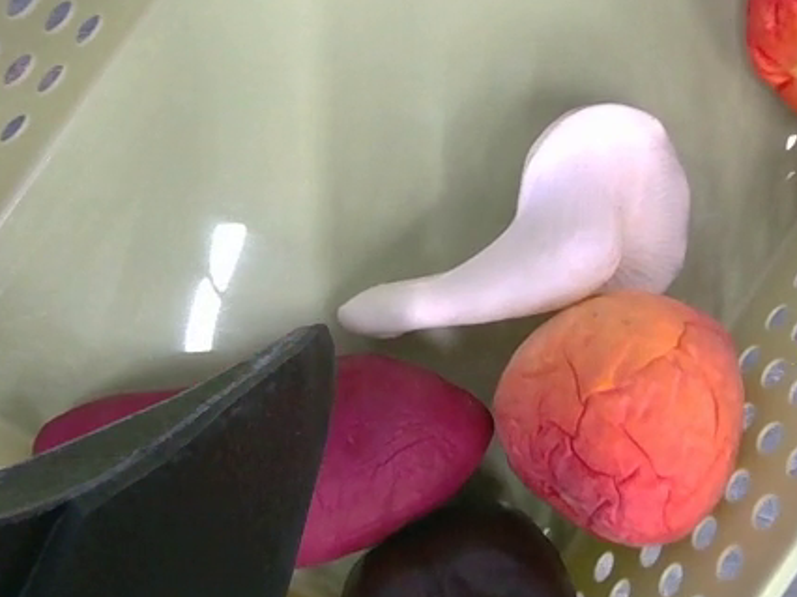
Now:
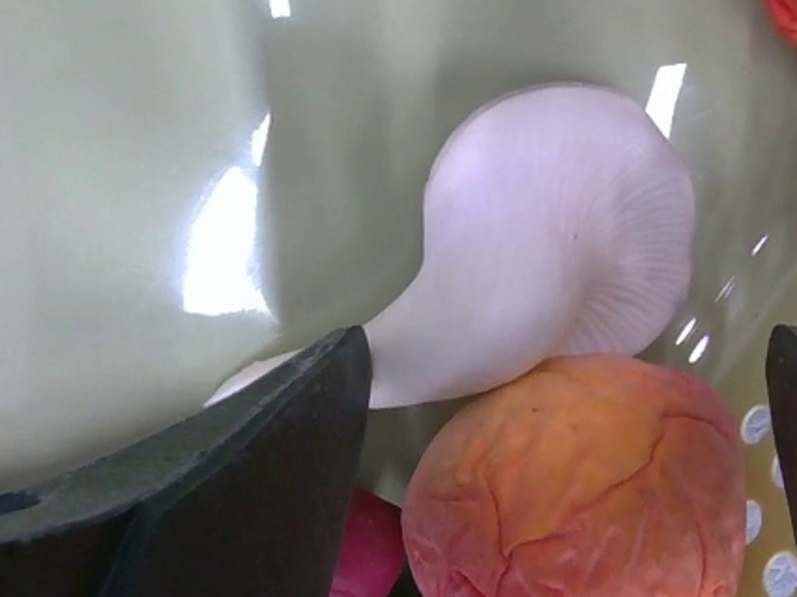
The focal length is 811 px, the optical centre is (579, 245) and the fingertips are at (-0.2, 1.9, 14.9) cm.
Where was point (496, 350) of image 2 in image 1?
[568, 279]
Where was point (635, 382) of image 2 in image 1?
[662, 303]
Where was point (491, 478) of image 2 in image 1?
[569, 356]
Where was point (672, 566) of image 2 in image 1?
[696, 413]
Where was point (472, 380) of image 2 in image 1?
[546, 302]
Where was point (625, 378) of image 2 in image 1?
[655, 301]
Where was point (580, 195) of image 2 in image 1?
[622, 180]
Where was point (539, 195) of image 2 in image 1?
[598, 173]
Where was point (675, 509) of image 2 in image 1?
[696, 376]
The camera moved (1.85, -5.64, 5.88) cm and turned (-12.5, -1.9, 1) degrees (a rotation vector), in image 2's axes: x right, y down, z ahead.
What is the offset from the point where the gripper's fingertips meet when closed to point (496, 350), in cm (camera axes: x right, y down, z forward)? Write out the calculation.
Same point in image 1: (568, 279)
Lens distortion: small
Corrected for the turn = (568, 279) rotated by (12.5, 1.9, -1) degrees = (594, 100)
Disparity in y = 100 - 350 = -250 px
Pixels from centre = 100 - 245 = -145 px
Depth = (focal length * move down - pixels from centre * move ahead) / disparity = (811 * (-5.64) - (-145) * 5.88) / (-250) = (-4574.04 - (-852.6)) / (-250) = -3721.44 / (-250) = 14.9 cm
Right of the camera = (x - centre x) * depth / focal length = (496 - 579) * 14.9 / 811 = -1.5 cm
Down from the camera = (y - centre y) * depth / focal length = (350 - 245) * 14.9 / 811 = 1.9 cm
Offset = (right, down, depth) - fingertips = (-1.5, 1.9, 14.9) - (-0.2, 1.9, 14.9) = (-1.3, 0.0, 0.0) cm
If I closed now, would that point be between the fingertips? yes
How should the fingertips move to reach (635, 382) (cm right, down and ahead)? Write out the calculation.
Same point in image 1: (662, 303)
Lens distortion: small
Corrected for the turn = (662, 303) rotated by (12.5, 1.9, -1) degrees = (690, 123)
Disparity in y = 123 - 382 = -259 px
Pixels from centre = 123 - 245 = -122 px
Depth = (focal length * move down - pixels from centre * move ahead) / disparity = (811 * (-5.64) - (-122) * 5.88) / (-259) = (-4574.04 - (-717.36)) / (-259) = -3856.68 / (-259) = 14.9 cm
Right of the camera = (x - centre x) * depth / focal length = (635 - 579) * 14.9 / 811 = 1.0 cm
Down from the camera = (y - centre y) * depth / focal length = (382 - 245) * 14.9 / 811 = 2.5 cm
Offset = (right, down, depth) - fingertips = (1.0, 2.5, 14.9) - (-0.2, 1.9, 14.9) = (1.2, 0.6, 0.0) cm
If I closed now, would that point be between the fingertips? yes
